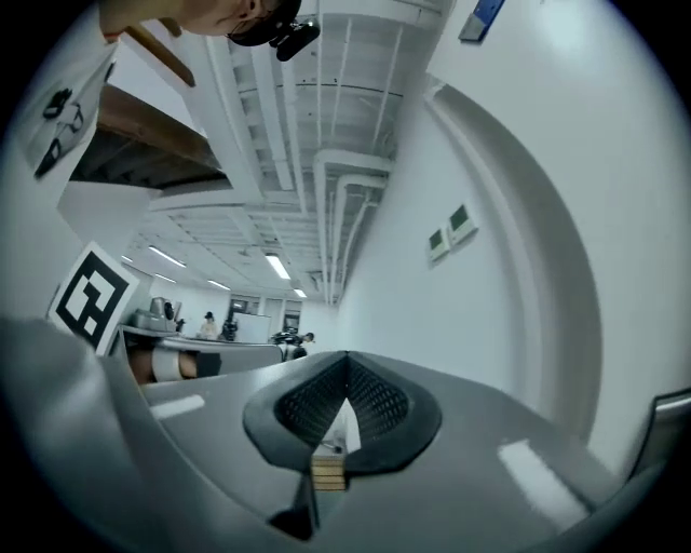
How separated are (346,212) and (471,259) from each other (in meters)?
1.36

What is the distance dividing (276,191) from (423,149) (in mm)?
1281

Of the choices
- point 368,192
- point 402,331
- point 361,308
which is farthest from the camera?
point 361,308

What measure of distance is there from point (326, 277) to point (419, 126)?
261.9 centimetres

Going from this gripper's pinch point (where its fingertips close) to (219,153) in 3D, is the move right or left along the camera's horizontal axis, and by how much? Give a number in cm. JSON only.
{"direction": "left", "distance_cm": 95.7}

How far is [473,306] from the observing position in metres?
0.30

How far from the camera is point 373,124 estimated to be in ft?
3.00

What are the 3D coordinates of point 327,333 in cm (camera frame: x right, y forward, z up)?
(-58.4, 428.1, -169.4)

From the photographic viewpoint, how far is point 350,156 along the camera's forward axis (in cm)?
87.2

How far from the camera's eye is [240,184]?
1163mm

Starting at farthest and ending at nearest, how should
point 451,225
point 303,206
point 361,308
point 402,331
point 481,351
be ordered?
1. point 361,308
2. point 303,206
3. point 402,331
4. point 451,225
5. point 481,351

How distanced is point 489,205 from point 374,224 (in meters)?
1.11

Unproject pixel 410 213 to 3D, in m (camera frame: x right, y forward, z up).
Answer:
(0.268, 0.658, 0.253)

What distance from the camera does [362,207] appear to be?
49.03 inches

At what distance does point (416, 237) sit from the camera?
0.60 meters

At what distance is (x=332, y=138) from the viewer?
40.37 inches

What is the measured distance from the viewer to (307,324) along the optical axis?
4.29 metres

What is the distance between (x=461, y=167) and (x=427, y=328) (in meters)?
0.48

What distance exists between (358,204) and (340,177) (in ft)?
1.36

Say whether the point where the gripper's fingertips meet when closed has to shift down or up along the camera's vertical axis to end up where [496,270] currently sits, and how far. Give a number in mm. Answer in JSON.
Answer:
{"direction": "up", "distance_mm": 55}

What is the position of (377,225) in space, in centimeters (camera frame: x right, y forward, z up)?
(22.1, 122.9, 36.2)

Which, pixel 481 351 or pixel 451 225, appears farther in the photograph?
pixel 451 225

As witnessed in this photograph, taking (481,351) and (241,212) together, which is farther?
(241,212)

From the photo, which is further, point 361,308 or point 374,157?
point 361,308

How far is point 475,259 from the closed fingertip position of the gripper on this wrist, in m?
0.36

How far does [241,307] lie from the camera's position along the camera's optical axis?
13.774 feet

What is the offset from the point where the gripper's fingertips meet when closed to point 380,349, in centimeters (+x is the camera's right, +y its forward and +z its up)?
(19.2, 78.1, -40.2)
